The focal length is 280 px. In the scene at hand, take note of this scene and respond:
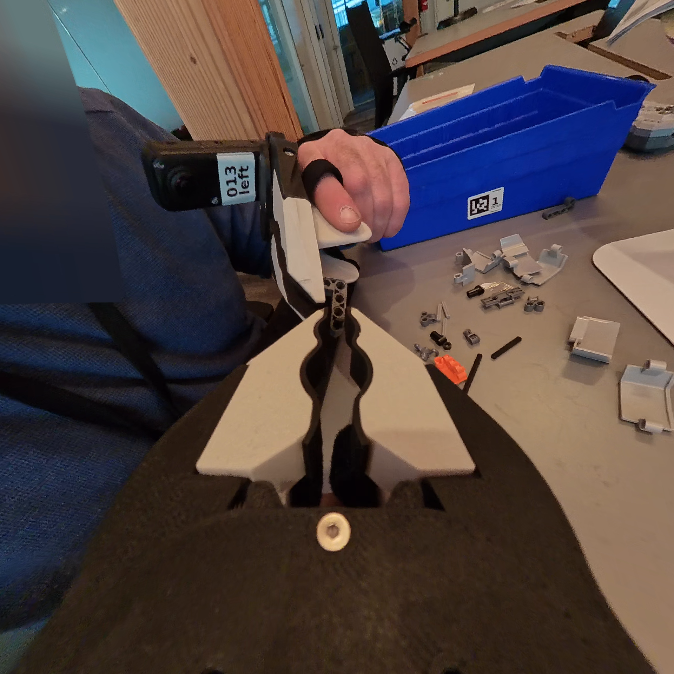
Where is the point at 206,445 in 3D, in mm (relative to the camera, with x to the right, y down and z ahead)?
(-31, 26, 68)

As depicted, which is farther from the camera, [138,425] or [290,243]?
[138,425]

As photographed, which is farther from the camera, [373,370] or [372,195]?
[372,195]

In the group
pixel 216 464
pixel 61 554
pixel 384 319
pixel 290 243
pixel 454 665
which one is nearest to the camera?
pixel 454 665

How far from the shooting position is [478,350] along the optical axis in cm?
25.6

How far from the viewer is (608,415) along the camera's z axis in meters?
0.19

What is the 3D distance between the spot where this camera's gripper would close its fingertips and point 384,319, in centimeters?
17.4

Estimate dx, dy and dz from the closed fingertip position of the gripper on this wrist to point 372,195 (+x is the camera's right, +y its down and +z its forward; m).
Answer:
(0.027, -0.095, 0.066)

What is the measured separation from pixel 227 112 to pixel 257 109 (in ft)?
0.19

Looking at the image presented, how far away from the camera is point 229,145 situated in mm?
222

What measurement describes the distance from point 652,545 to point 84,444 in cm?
34.0

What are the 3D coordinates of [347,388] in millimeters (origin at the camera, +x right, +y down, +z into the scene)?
(10, 50, 273)

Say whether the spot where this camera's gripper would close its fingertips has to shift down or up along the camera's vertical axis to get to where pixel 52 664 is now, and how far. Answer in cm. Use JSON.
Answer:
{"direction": "down", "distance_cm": 6.0}

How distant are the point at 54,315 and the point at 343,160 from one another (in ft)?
0.75

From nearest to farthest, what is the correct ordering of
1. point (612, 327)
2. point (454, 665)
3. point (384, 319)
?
point (454, 665), point (612, 327), point (384, 319)

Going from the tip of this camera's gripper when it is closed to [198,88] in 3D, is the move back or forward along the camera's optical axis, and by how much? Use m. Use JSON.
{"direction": "forward", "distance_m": 0.368}

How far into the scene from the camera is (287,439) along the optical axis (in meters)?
0.07

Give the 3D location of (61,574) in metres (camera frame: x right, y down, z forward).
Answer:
(-0.175, 0.151, 0.180)

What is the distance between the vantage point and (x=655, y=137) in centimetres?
34.5

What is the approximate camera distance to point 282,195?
16.2 centimetres

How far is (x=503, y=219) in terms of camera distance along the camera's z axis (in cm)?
37.0

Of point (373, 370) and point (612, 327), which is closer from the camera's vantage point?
point (373, 370)

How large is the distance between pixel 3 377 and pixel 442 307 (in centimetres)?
34.4

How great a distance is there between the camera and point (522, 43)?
111.0 cm

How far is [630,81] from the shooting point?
0.28 metres

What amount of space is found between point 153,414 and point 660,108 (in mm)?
665

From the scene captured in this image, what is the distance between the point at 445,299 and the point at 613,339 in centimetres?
13.9
